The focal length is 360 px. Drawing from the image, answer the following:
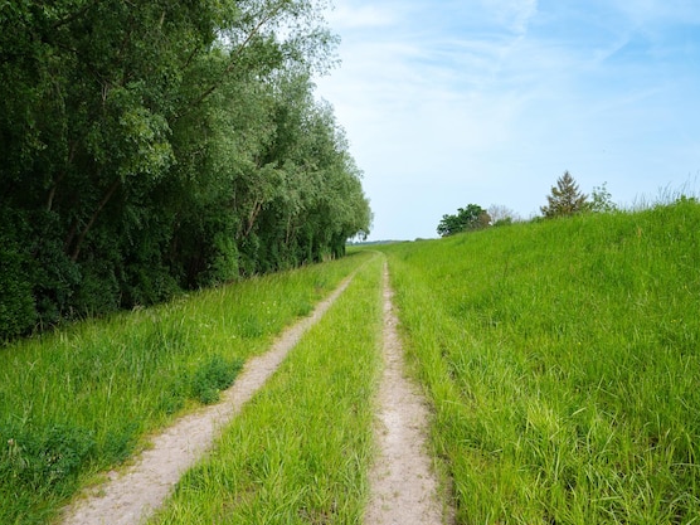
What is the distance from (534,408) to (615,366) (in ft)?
3.42

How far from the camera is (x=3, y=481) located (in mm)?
2575

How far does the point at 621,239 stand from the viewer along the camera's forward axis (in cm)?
727

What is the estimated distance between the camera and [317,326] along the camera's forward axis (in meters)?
7.18

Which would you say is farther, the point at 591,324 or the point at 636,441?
the point at 591,324

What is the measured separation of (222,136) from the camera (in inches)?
417

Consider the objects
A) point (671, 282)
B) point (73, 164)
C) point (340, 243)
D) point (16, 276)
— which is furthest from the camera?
point (340, 243)

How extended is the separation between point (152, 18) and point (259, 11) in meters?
5.29

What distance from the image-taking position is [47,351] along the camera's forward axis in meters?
5.25

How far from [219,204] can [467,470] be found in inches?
661

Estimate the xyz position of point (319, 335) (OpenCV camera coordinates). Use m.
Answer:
(-0.55, 1.31, 6.41)

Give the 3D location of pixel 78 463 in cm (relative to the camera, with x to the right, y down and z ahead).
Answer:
(-214, 159, 284)

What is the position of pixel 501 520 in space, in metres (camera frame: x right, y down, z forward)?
(0.92, 1.56, 2.16)

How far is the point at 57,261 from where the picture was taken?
9.24 m

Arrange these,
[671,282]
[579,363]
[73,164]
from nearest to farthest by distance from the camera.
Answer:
1. [579,363]
2. [671,282]
3. [73,164]

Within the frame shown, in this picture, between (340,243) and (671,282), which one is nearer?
(671,282)

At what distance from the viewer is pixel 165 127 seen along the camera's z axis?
7505 millimetres

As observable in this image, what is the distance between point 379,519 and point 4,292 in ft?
29.9

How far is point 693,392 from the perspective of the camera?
276cm

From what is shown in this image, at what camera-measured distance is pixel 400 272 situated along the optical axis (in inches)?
686

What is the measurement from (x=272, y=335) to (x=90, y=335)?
3.09 meters

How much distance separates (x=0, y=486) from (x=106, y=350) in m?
2.78

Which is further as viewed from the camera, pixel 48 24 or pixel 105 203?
pixel 105 203
